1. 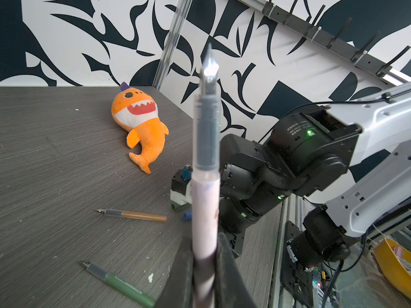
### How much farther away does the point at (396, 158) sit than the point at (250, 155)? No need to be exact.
0.10 m

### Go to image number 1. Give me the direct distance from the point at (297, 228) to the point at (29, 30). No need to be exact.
0.85 m

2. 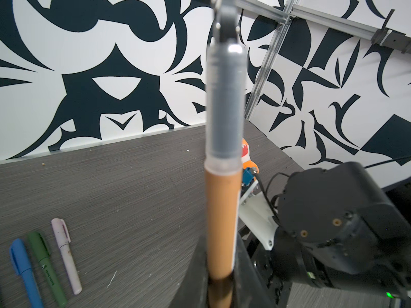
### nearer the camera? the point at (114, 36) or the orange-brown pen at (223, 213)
the orange-brown pen at (223, 213)

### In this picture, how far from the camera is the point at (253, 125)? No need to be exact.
0.82 m

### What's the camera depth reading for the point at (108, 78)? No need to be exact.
0.47 m

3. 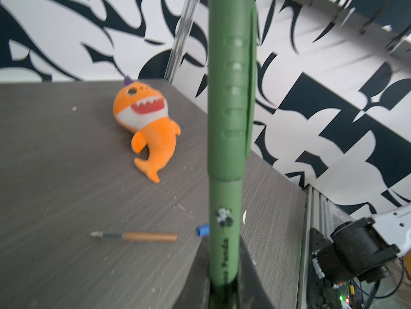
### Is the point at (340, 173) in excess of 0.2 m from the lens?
yes

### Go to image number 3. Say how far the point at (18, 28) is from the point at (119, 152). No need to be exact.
0.32 m

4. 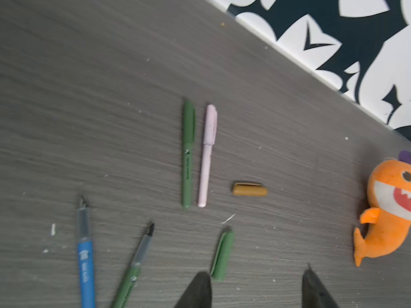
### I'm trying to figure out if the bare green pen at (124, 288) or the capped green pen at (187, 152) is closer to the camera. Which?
the bare green pen

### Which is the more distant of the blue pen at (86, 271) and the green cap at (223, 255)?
the green cap

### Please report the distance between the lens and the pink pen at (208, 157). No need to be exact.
0.32 m

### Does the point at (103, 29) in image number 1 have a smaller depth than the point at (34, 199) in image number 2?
no

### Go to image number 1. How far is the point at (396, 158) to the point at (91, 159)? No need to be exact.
0.56 m

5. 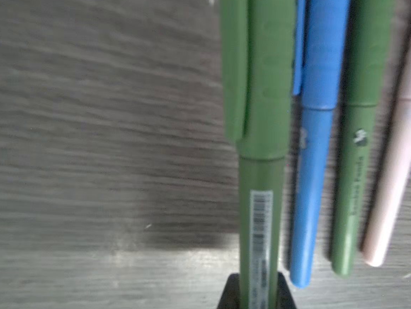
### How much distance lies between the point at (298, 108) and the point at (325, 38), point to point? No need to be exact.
0.03 m

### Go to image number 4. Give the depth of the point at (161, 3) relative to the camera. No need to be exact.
0.37 m

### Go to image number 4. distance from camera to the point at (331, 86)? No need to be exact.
0.54 m

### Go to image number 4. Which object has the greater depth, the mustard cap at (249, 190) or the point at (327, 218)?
the point at (327, 218)

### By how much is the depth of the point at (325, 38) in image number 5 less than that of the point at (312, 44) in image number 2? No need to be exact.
0.52 m

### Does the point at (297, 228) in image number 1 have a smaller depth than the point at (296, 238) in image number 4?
no

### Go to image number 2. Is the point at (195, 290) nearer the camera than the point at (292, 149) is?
yes

